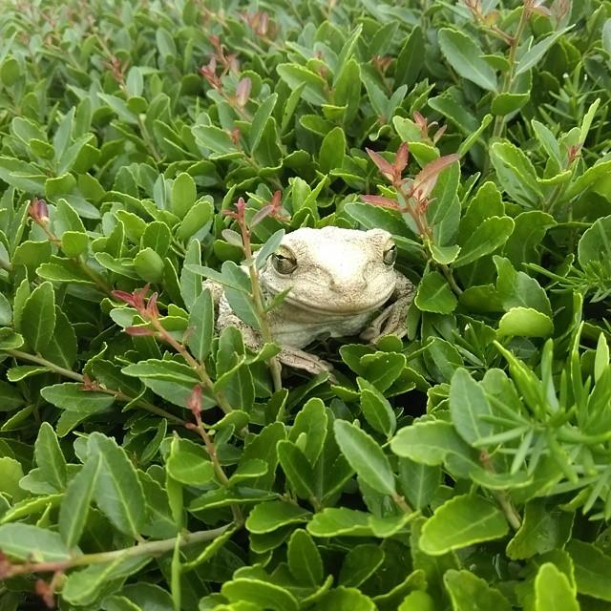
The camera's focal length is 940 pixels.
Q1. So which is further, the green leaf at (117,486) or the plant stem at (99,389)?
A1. plant stem

